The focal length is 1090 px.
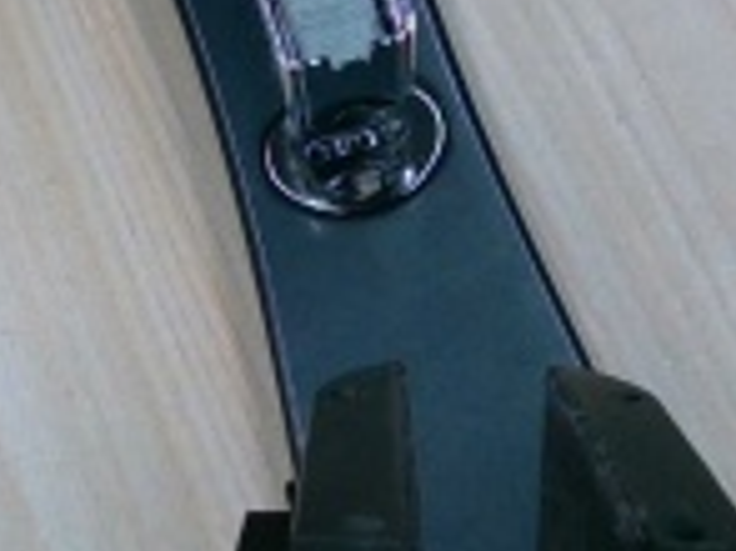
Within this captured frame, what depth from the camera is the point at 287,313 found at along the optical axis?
6.42 inches

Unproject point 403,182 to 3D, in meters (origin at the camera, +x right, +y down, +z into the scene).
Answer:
(0.005, -0.014, 0.168)

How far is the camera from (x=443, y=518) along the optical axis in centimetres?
15.2

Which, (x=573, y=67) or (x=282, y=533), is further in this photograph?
(x=573, y=67)

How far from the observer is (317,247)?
16.6 centimetres

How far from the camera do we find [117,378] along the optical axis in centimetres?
17.5

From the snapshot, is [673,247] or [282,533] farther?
[673,247]

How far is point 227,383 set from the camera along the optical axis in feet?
0.572

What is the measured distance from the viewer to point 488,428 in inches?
6.14

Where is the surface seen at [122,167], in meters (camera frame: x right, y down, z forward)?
(-0.041, -0.018, 0.186)

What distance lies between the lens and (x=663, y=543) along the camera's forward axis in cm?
7.3

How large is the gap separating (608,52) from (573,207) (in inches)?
1.14

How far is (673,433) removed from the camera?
3.52 inches

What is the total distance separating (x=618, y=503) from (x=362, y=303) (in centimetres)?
8.7

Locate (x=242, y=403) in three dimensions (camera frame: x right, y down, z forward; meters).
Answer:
(-0.020, 0.021, 0.173)

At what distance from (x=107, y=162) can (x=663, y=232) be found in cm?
9.3

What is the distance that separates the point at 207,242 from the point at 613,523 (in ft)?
0.379

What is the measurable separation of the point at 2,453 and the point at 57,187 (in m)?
0.045

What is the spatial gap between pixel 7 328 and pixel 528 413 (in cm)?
8.6

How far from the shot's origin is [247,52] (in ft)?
0.574
